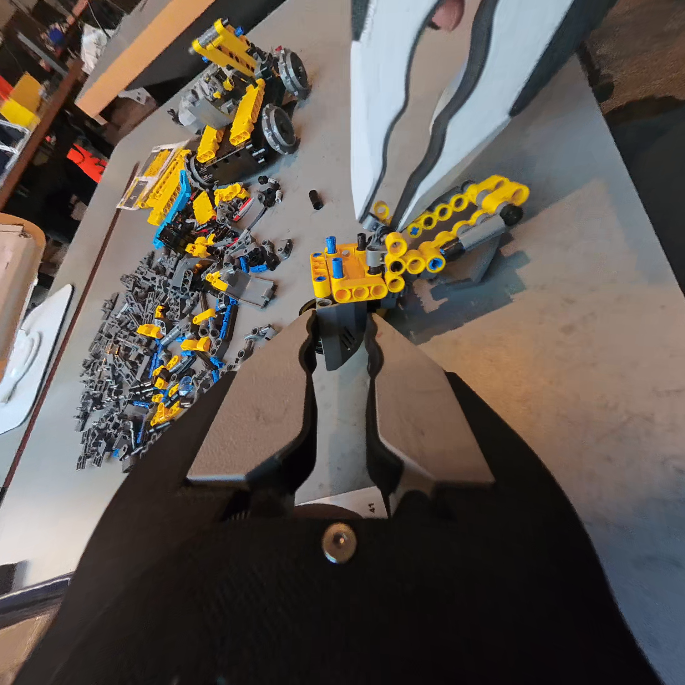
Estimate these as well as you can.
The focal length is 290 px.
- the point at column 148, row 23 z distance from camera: 478 mm
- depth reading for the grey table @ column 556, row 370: 123 mm
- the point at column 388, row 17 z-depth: 99 mm
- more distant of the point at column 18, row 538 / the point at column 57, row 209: the point at column 57, row 209
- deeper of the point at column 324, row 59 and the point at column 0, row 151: the point at column 0, row 151
